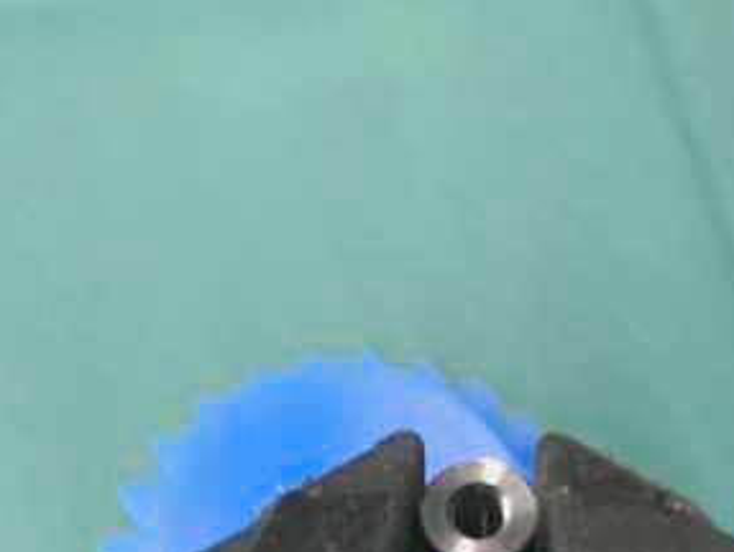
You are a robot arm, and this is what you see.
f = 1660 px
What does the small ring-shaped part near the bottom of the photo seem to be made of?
Shiny metal

Give me the range from the camera to the surface at (382, 497).
I'd estimate 5.1 inches.

For the log: distance between the surface at (218, 14) and the surface at (29, 394)?
Roughly 3.8 inches.

How much larger is the depth of the gear @ (244, 476) than that of the spot @ (482, 514)?
About 4.4 inches.

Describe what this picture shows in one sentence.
A blurry view of a green surface with a blue toothed object lying on it, and dark gripper fingers beside a silver ring-shaped part in the foreground.

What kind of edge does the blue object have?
Jagged, tooth-like edge

I need the actual distance from the spot @ (482, 514) to the gear @ (244, 476), not the on-screen one.
Just about 4.6 inches.

